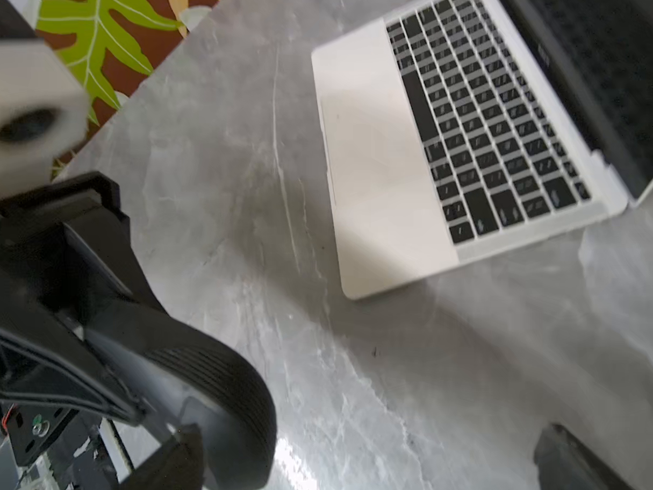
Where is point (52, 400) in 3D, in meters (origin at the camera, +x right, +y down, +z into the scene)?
(-0.113, 0.061, 0.168)

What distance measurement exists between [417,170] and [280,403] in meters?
0.21

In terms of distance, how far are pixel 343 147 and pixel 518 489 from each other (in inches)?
11.33

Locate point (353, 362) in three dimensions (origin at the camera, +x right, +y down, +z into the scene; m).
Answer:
(0.022, 0.082, 0.274)

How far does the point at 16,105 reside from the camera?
117 millimetres

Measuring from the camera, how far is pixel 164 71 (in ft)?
1.96

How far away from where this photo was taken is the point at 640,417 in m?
0.19

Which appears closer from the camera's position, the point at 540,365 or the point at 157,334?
the point at 157,334

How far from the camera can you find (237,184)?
41.3 cm

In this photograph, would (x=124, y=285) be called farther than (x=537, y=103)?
No

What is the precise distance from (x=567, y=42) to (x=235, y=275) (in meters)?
0.34

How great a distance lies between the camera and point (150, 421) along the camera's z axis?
6.08 inches

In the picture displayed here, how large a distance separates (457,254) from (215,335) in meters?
0.22

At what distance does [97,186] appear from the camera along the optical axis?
0.20 m

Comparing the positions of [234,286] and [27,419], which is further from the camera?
[27,419]

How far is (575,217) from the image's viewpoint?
0.23 metres

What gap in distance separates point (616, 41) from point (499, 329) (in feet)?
0.61

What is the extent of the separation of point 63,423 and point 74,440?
2.1 centimetres

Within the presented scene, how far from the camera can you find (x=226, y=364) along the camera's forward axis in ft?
0.43

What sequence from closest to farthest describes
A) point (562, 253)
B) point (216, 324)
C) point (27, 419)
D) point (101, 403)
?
point (101, 403), point (562, 253), point (216, 324), point (27, 419)

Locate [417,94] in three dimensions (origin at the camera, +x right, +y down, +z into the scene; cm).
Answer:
(9.0, -13.7, 34.2)

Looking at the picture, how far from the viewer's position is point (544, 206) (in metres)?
0.25

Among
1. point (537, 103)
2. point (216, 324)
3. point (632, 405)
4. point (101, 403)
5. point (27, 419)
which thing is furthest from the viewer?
point (27, 419)
